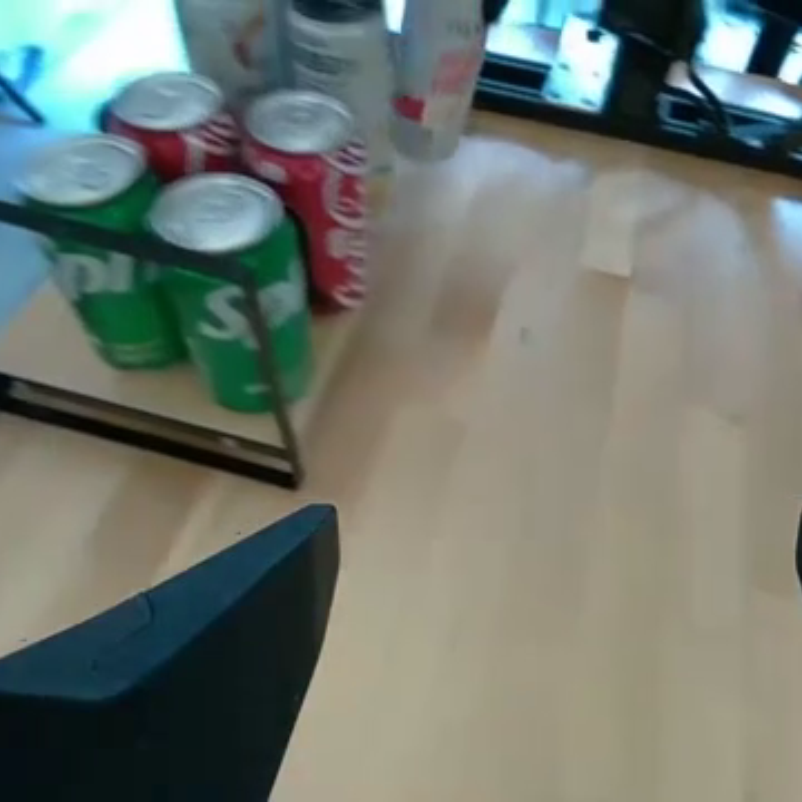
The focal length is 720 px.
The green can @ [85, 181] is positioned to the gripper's left.
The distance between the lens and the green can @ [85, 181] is 0.332 m.
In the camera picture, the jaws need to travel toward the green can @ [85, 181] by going up.
